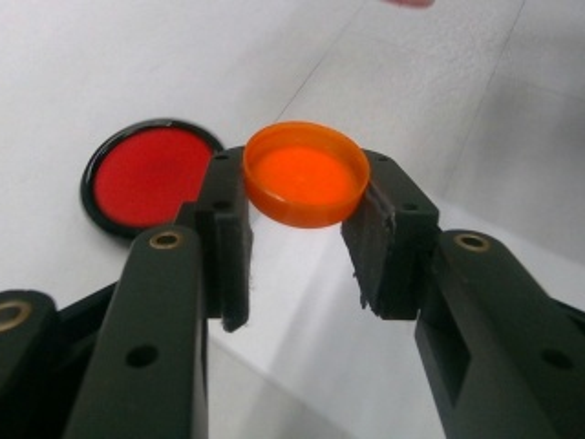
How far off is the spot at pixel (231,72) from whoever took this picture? 232 millimetres
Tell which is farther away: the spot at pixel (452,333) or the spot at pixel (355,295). the spot at pixel (355,295)
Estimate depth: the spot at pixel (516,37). 247 millimetres
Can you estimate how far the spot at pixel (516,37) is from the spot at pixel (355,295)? 199 millimetres
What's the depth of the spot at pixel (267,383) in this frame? 145 millimetres
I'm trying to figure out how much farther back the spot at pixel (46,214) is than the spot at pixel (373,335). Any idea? 27 millimetres
